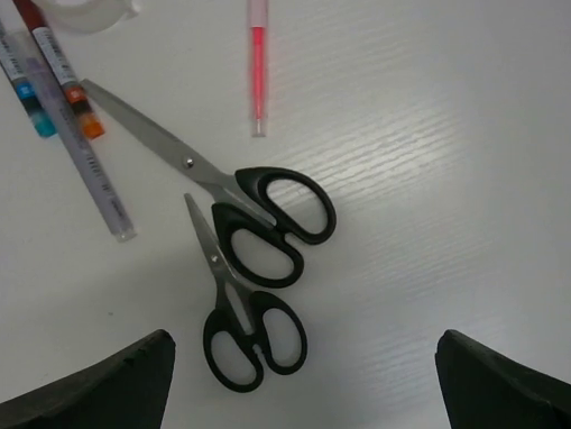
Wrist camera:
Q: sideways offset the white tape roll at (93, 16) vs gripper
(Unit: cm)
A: left: 11
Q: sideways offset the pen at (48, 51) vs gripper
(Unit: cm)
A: left: 13
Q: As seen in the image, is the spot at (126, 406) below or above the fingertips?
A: Below.
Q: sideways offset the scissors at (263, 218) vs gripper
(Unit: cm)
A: left: 2
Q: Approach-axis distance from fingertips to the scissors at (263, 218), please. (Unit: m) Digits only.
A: 0.10
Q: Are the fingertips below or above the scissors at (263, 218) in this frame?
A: Below.
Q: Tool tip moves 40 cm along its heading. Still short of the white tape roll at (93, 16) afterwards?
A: No.
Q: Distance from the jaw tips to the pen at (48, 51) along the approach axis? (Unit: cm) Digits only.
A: 16
